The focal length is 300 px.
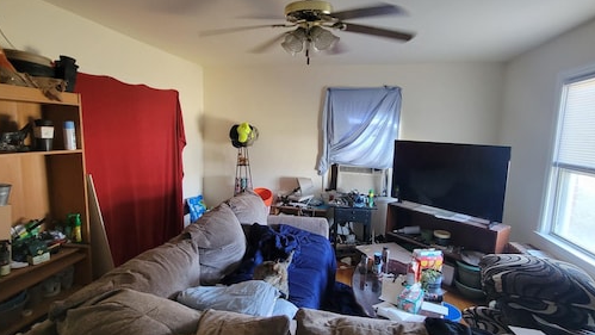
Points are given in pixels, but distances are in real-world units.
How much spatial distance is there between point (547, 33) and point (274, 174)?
3131 millimetres

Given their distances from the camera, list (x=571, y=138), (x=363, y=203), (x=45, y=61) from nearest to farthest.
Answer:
(x=45, y=61), (x=571, y=138), (x=363, y=203)

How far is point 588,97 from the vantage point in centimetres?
231

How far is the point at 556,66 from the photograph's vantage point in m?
2.62

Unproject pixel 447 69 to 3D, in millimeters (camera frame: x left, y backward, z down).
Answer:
(-1795, -3667, -1168)

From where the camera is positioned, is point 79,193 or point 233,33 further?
point 233,33

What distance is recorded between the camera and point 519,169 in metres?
3.12

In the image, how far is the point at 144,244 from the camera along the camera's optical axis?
3.02 metres

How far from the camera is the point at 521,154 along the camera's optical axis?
10.2ft

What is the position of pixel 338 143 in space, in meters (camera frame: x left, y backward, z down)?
(-0.52, -3.93, -0.31)

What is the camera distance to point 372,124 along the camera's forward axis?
3.84 meters

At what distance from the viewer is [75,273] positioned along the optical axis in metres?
2.11

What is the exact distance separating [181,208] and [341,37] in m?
2.54

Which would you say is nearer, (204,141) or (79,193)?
(79,193)

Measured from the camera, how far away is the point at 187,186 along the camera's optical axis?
3954 millimetres

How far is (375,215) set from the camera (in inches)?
154

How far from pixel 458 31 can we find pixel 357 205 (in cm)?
199

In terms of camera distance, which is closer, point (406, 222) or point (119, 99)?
point (119, 99)

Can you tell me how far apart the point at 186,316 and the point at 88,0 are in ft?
6.99

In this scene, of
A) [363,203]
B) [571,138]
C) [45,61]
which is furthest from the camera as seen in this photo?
[363,203]

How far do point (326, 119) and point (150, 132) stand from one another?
2.08 metres

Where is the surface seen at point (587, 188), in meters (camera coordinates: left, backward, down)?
(-2.19, -2.31, 0.17)

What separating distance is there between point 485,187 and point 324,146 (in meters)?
1.85
